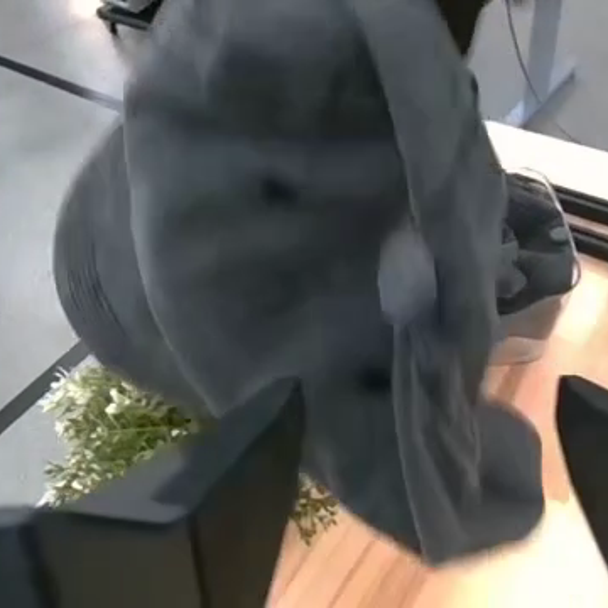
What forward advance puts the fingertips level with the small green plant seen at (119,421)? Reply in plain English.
The along-axis distance from the fingertips to the small green plant seen at (119,421) works out to 15.3cm.
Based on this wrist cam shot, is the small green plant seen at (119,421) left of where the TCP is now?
Yes
